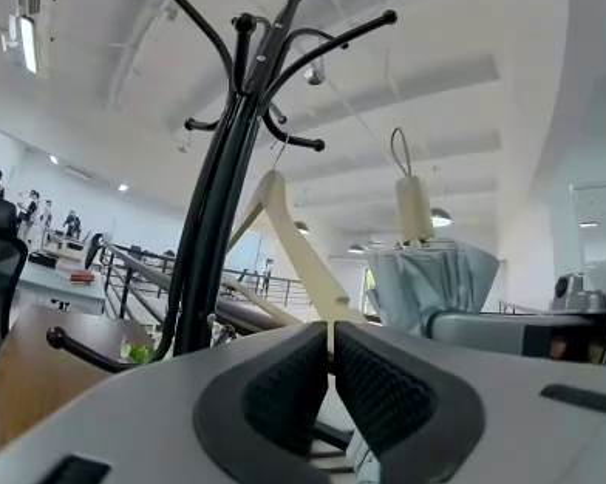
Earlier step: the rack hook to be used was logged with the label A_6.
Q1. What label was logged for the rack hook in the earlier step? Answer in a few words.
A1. The label was A_6.

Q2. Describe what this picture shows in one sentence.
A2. A gripper faces a black coat rack with a pale hanger on it and a folded light-coloured umbrella nearby, in a bright office-like room with a white ceiling.

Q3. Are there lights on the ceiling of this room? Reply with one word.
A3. Yes

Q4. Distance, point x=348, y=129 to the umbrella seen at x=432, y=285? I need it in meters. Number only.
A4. 3.90

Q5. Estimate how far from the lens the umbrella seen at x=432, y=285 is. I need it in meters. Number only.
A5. 0.15

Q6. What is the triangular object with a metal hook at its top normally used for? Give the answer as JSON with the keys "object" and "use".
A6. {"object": "clothes hanger", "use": "hanging up clothes"}

